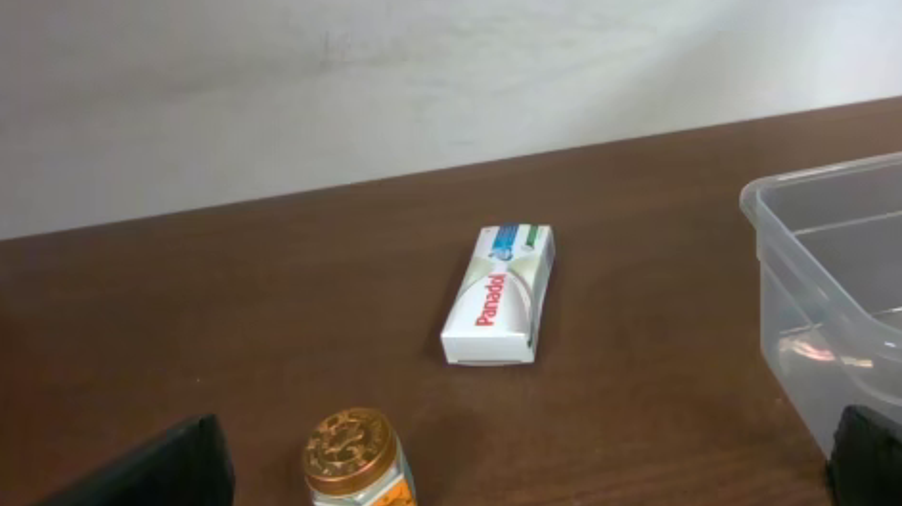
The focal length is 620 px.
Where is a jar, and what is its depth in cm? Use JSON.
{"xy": [357, 472], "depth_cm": 24.7}
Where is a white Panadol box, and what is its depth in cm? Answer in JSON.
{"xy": [489, 336], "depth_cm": 35.0}
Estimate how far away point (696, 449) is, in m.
0.294
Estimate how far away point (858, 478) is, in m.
0.087
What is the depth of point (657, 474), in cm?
28.5
